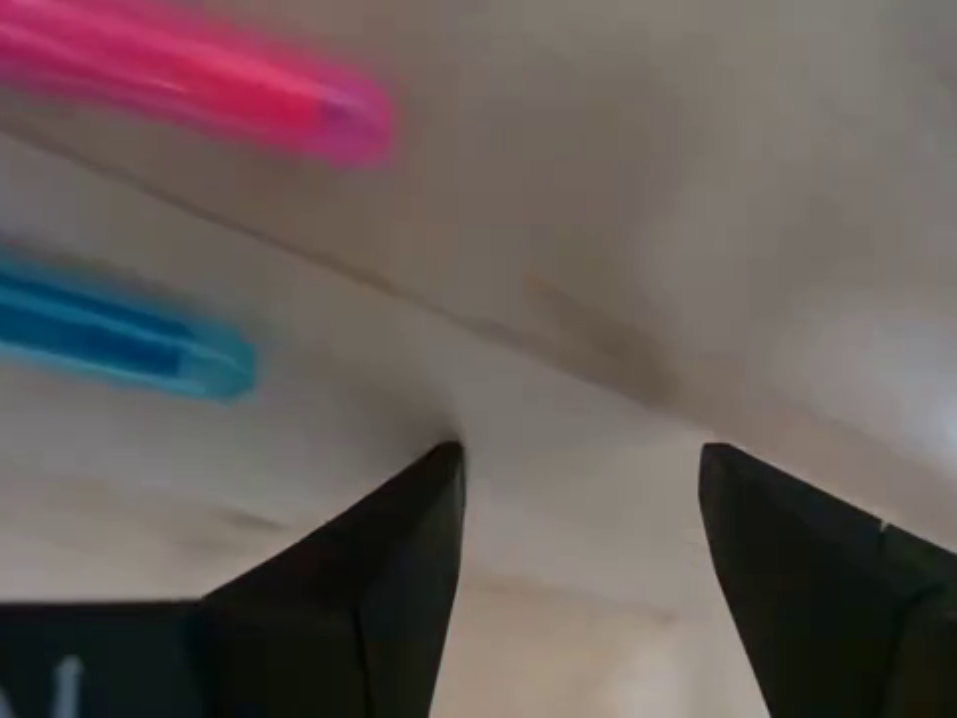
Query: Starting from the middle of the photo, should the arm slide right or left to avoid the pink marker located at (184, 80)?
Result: Right
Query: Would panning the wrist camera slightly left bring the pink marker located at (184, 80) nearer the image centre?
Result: Yes
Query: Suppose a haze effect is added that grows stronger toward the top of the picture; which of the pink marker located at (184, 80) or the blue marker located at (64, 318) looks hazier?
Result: The pink marker
